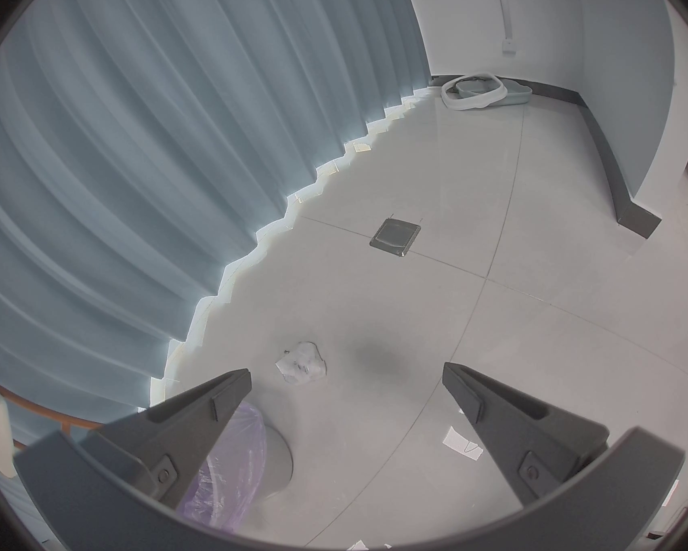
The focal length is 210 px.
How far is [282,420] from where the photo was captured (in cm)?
43.6

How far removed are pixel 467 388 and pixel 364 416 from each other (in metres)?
0.398

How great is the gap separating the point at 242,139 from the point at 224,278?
0.523m

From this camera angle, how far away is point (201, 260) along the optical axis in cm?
67.6

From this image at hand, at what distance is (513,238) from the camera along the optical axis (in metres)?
0.441

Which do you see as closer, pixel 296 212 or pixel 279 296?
pixel 279 296

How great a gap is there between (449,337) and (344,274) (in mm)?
320

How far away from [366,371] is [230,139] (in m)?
0.735

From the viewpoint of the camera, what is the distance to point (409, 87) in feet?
3.190

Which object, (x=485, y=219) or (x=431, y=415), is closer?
(x=431, y=415)

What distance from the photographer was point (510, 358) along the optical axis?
32.3cm

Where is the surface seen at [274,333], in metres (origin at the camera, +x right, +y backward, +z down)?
(-0.199, -0.573, 0.167)

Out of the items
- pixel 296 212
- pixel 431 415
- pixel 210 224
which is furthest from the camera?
pixel 296 212

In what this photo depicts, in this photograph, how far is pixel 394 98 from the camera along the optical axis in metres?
0.935

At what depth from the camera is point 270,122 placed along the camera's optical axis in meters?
0.588

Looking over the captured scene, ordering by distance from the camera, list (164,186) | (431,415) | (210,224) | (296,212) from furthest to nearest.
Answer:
(296,212) → (210,224) → (164,186) → (431,415)

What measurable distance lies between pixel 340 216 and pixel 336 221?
2.6 cm

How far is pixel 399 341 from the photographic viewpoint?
0.441m

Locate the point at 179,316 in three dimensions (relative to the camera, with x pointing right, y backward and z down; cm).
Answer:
(-61.2, -64.9, 15.6)

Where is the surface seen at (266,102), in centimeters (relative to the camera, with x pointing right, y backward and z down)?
(-26.1, -54.1, -56.8)

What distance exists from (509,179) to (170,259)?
112.4cm

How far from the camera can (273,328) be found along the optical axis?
584 mm

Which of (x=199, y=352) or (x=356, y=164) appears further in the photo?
(x=356, y=164)
